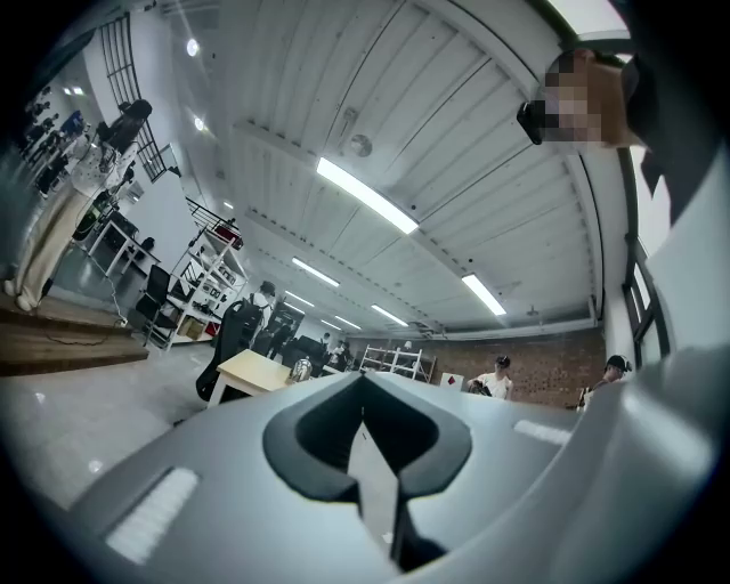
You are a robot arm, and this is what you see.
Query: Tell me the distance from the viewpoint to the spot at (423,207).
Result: 1.37 meters.
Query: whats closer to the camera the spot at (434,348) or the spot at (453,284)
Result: The spot at (453,284).
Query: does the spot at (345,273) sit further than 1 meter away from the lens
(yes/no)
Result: Yes.
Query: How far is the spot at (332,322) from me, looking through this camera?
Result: 4.50 meters.
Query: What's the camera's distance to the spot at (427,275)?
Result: 2.18 meters.
